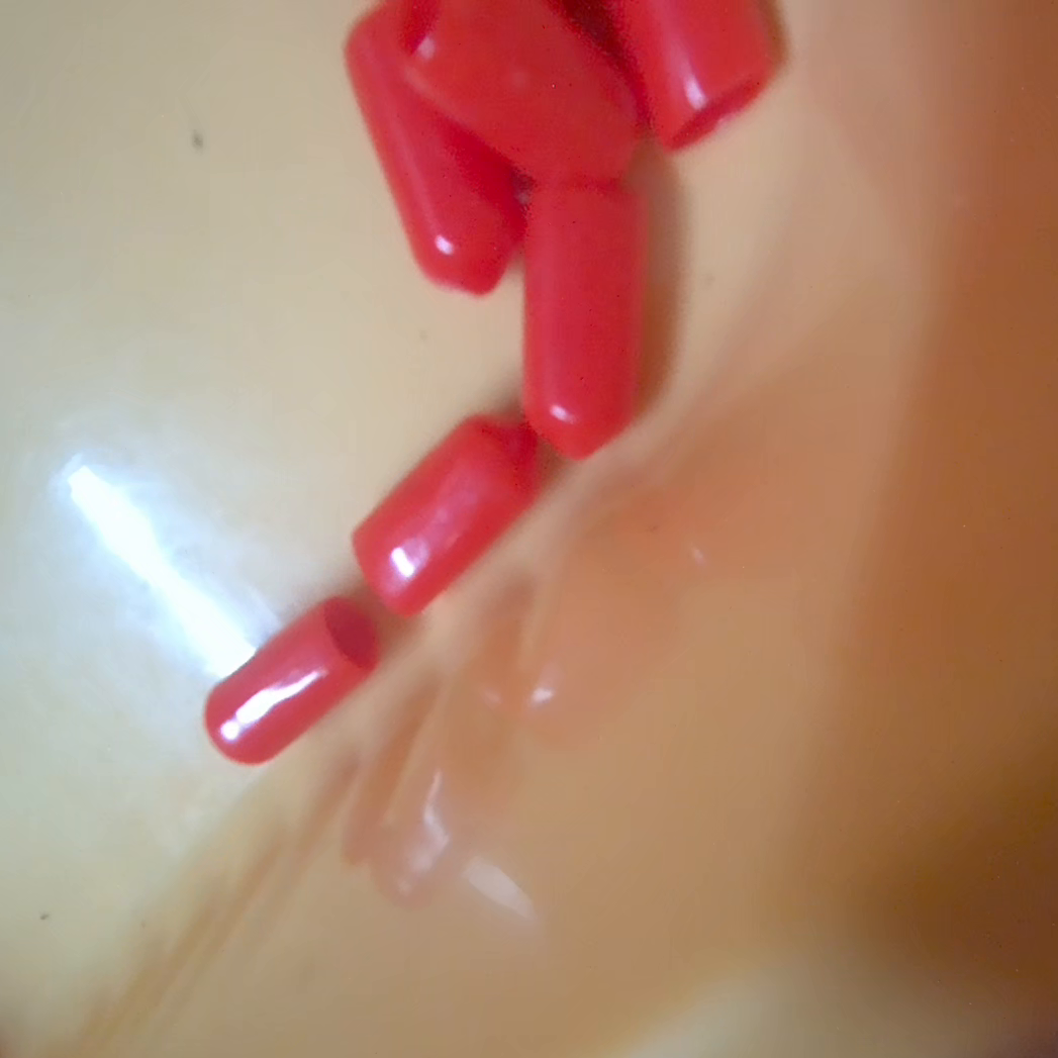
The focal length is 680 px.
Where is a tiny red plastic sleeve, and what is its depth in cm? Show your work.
Position in the image: (314, 663)
Edges: (216, 747), (368, 616)
Span in the image = √((368 − 216)² + (747 − 616)²) = 201 px
Physical span ≈ 2.5 cm
Distance = focal length × physical span ÷ span in the image = 680 × 2.5 ÷ 201 = 8.5 cm
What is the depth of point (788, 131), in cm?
6.8
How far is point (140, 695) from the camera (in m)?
0.097
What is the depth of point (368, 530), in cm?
8.2
